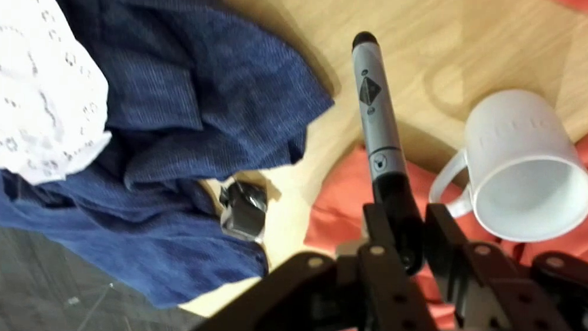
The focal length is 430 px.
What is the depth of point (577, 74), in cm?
39.4
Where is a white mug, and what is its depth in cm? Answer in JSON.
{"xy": [515, 130], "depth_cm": 35.0}
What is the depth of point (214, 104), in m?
0.460
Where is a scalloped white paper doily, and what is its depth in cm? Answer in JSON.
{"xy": [22, 83], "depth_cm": 40.2}
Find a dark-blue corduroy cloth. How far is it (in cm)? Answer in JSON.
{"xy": [151, 96], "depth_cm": 43.8}
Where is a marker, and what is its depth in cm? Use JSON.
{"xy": [378, 102], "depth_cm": 21.5}
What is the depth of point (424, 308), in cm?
9.4
